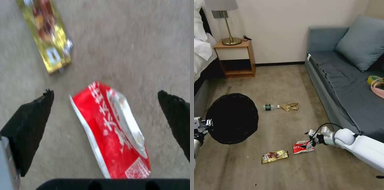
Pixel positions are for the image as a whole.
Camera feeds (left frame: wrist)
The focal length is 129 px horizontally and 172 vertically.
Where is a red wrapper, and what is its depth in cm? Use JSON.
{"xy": [112, 127], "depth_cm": 23.2}
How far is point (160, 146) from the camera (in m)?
0.250
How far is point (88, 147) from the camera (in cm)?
24.2
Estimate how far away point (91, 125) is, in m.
0.233
